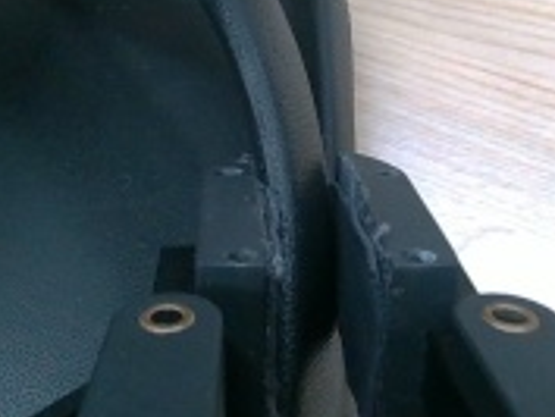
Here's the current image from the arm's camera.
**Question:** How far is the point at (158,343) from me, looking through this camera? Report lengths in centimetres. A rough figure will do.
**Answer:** 7 centimetres

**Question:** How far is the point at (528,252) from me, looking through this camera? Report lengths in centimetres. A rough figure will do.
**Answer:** 17 centimetres

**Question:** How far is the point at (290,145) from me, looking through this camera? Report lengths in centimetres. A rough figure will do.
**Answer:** 10 centimetres

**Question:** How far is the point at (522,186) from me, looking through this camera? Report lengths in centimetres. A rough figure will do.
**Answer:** 17 centimetres

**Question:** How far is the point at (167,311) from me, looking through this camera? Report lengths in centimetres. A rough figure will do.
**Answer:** 7 centimetres

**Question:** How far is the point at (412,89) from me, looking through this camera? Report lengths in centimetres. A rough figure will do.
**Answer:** 19 centimetres

